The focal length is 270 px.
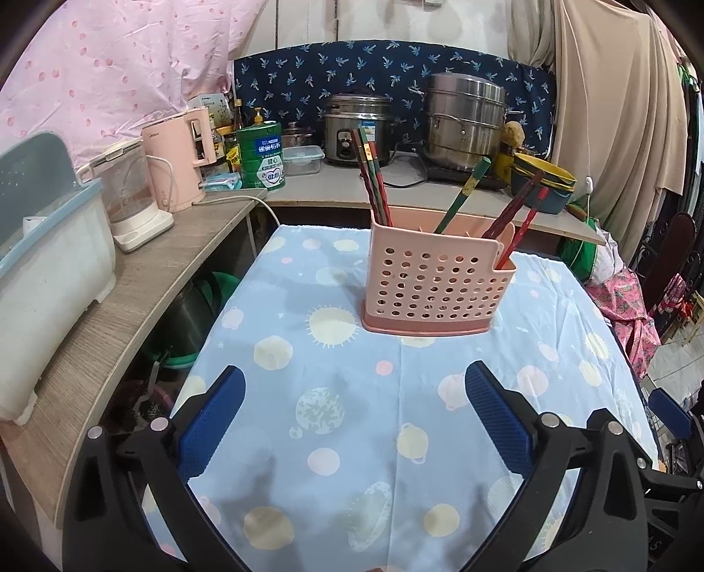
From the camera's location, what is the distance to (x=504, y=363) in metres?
0.300

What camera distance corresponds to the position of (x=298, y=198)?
0.657 m

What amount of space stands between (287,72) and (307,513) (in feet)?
4.407

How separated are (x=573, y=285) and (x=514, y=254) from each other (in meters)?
0.158

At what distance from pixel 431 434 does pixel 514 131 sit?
999mm

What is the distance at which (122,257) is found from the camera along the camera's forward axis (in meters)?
0.400

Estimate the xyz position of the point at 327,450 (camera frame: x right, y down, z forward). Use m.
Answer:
(-0.025, 0.159, 0.225)

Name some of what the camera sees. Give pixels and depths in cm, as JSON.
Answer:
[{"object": "wooden counter", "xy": [132, 282], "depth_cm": 34.2}, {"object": "steel steamer pot", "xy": [467, 123], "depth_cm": 64.9}, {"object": "rice cooker", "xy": [336, 127], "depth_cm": 79.1}, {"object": "green tin", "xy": [262, 154], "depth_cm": 62.1}, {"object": "planet-print tablecloth", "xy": [352, 440], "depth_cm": 23.4}, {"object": "pink kettle", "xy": [180, 163], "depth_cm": 50.3}]

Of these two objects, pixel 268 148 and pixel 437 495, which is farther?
pixel 268 148

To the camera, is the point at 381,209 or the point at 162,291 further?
the point at 162,291

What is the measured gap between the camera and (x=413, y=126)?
1.012 metres

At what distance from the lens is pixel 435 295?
304mm

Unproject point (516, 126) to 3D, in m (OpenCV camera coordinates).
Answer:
(0.598, -0.583, 0.729)

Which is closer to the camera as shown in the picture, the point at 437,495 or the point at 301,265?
the point at 437,495

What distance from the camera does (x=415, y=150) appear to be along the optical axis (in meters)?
1.093

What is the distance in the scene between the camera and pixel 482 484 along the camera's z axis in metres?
0.189

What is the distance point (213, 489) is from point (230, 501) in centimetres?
2.1

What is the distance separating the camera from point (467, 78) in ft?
1.875
